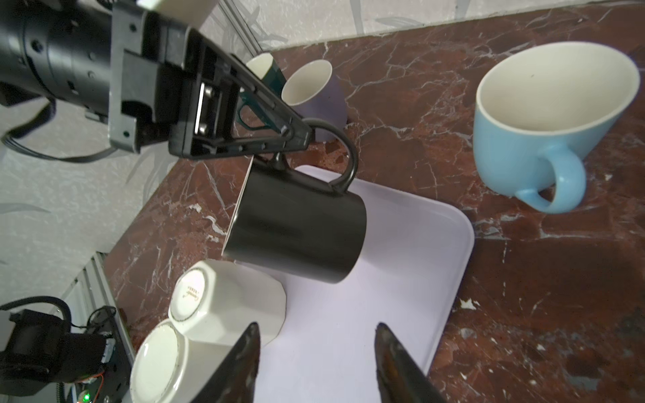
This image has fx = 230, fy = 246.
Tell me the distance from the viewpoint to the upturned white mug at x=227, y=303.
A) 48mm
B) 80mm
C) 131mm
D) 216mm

D

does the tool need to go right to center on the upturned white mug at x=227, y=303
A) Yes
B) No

B

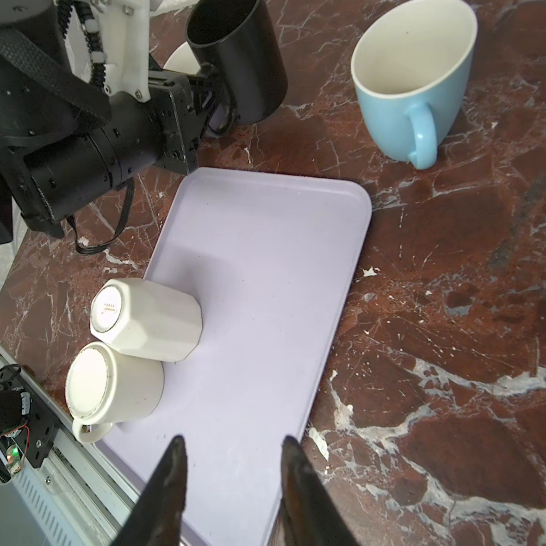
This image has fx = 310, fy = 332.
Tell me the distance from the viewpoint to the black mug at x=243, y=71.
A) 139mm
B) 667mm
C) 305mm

C

